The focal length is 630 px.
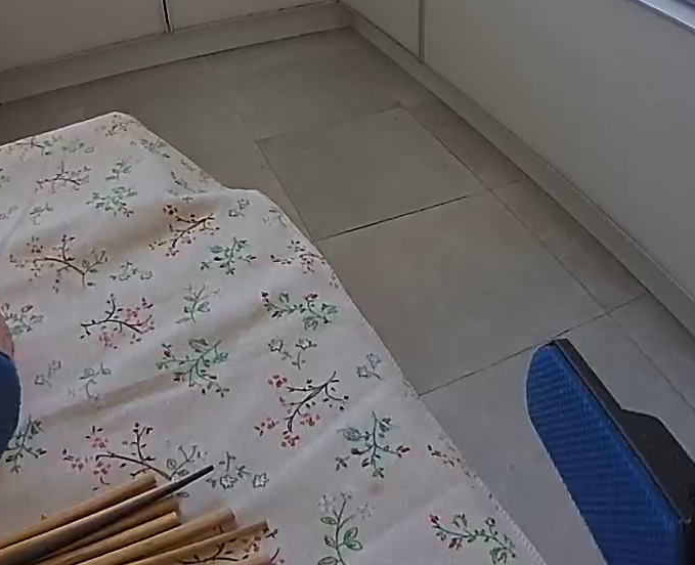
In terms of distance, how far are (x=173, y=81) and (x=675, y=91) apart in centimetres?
104.6

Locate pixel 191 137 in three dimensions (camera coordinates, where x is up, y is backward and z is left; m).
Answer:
(0.267, -1.125, 0.288)

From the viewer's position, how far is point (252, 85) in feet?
4.180

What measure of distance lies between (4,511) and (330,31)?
1344mm

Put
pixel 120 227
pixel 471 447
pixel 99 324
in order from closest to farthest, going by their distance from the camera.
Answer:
pixel 99 324, pixel 120 227, pixel 471 447

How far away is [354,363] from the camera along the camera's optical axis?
1.351ft

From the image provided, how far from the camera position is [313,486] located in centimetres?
34.9

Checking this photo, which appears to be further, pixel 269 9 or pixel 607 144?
pixel 269 9

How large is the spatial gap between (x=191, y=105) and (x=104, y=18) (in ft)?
0.942

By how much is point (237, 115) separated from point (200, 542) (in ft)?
3.271

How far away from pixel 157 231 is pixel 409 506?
307mm

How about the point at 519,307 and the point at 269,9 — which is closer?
the point at 519,307

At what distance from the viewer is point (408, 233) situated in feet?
3.017

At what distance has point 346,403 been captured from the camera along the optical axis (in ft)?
1.276

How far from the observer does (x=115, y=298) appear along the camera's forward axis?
17.94 inches

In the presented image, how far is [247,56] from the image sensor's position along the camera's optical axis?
53.26 inches

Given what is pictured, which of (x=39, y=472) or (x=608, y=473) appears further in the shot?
(x=39, y=472)

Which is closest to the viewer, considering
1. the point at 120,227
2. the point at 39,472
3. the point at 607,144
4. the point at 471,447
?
the point at 39,472

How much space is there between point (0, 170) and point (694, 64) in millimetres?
730

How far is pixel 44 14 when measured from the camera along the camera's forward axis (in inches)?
44.26

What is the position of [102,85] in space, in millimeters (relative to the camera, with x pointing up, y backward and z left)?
(433, -1285, 546)

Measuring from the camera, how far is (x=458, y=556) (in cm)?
31.4

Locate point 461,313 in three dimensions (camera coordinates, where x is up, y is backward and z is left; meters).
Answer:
(-0.042, -0.805, -0.146)
